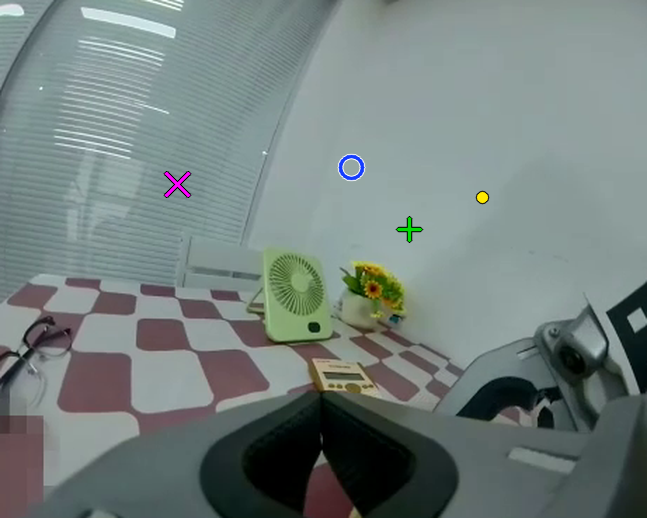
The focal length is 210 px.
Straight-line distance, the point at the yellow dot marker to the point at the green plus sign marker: 23 centimetres.
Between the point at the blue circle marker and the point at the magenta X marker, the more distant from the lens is the point at the blue circle marker.
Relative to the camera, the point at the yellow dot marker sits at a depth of 49 centimetres.
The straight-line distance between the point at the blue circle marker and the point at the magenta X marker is 67 centimetres.
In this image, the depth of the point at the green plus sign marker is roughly 64 centimetres.
